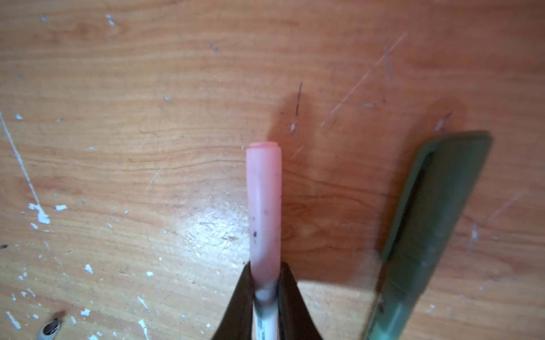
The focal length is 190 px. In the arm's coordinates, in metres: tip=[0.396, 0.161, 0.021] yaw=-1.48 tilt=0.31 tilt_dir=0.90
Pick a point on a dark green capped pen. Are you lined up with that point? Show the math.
Dark green capped pen: at (427, 235)
Going straight down, the gripper lands at: (264, 273)
Offset right in the picture ~ 0.061 m
Offset up in the picture ~ 0.033 m
Picture right, in the arm's axes = (cos(yaw), sin(yaw)) = (cos(-1.48), sin(-1.48)) = (0.091, -0.996)
Picture up, in the arm's axes = (-sin(yaw), cos(yaw)) = (0.996, 0.091)
Move = offset right * picture right + offset up * picture up = 0.061 * (0.091, -0.996) + 0.033 * (0.996, 0.091) = (0.038, -0.058) m
New position = tip + move = (0.396, 0.161) + (0.038, -0.058) = (0.434, 0.103) m
Distance to move = sqrt(0.038**2 + (-0.058)**2) = 0.069 m
Lined up (within 0.02 m)? 0.069 >= 0.02, so no
